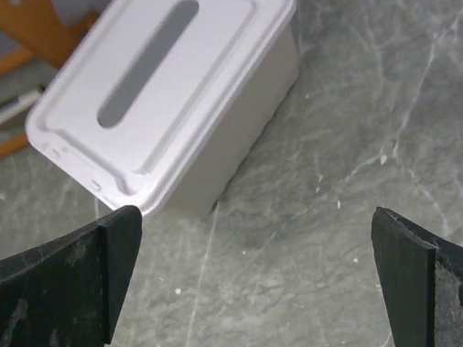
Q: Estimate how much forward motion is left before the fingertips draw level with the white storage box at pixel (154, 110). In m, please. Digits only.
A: 0.220
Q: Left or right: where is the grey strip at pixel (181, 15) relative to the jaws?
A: left
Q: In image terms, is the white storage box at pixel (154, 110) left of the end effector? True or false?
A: true
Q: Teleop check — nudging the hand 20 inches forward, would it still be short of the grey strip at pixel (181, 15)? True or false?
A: false
